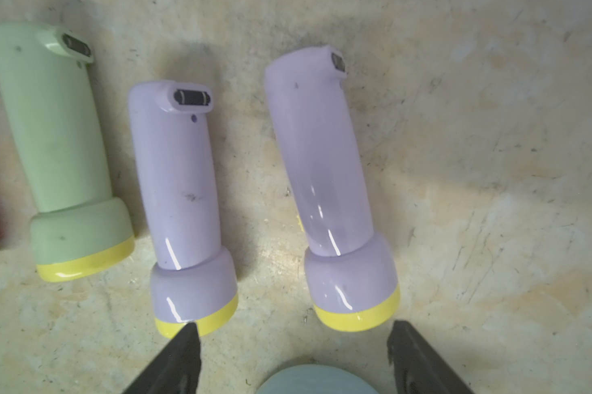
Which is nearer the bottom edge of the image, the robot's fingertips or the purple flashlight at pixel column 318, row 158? The robot's fingertips.
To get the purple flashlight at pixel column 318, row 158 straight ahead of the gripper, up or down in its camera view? Up.
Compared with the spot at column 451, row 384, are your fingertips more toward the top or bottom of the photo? Top.
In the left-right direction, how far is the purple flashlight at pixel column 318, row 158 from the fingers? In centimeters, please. 0.8 cm to the right.
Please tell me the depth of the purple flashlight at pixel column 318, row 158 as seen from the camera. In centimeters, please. 12.0 cm.
